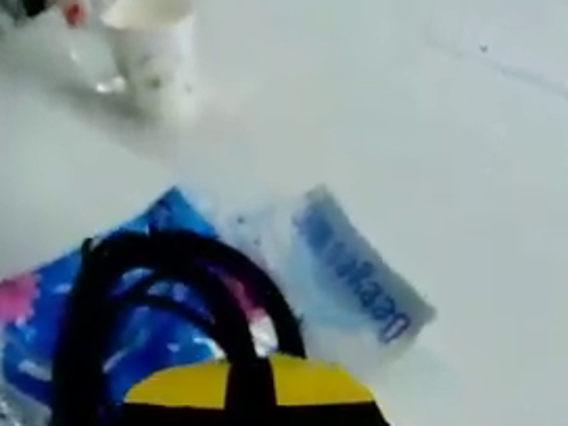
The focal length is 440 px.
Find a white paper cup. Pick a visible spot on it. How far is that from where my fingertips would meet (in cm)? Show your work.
Where the fingertips would meet: at (272, 340), depth ≈ 12.8 cm
White paper cup: at (166, 72), depth ≈ 30.0 cm
Forward = object depth − fingertip depth = 30.0 − 12.8 = 17.2 cm
Right of the fingertips ≈ -5.9 cm
Down from the fingertips ≈ -11.6 cm
Straight-line distance = √(forward² + right² + down²) = √(17.2² + (-5.9)² + (-11.6)²) = 21.6 cm
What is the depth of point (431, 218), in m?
0.239
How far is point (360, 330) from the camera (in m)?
0.178
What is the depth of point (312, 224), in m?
0.225
